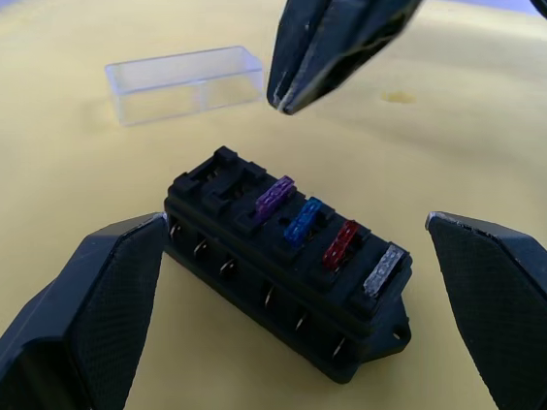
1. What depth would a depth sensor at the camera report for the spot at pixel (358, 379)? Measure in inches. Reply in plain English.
About 5.1 inches.
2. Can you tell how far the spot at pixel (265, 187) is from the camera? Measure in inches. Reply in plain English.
Around 5.9 inches.
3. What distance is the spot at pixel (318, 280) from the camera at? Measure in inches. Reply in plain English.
I'd estimate 4.7 inches.
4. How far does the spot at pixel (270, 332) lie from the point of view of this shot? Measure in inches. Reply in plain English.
That's 5.5 inches.
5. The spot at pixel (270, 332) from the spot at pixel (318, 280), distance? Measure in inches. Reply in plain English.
About 1.3 inches, straight-line.
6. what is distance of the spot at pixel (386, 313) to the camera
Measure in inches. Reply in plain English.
That's 4.8 inches.
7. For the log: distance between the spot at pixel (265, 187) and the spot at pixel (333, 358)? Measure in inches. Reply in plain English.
approx 2.6 inches
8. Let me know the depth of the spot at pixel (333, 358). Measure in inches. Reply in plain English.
I'd say 5.0 inches.
